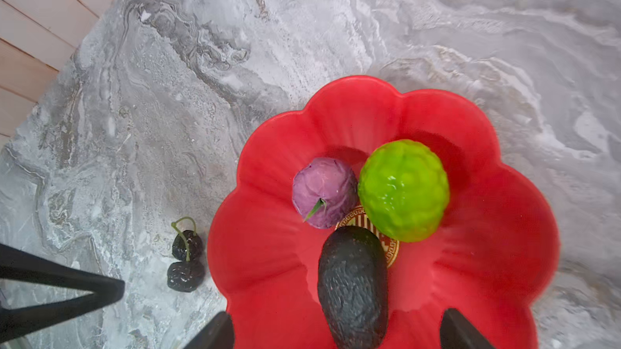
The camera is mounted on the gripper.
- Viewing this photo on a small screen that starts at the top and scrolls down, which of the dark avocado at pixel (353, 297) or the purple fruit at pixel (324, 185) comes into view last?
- The dark avocado.
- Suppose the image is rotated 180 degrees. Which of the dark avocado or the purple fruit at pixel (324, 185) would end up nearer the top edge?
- The dark avocado.
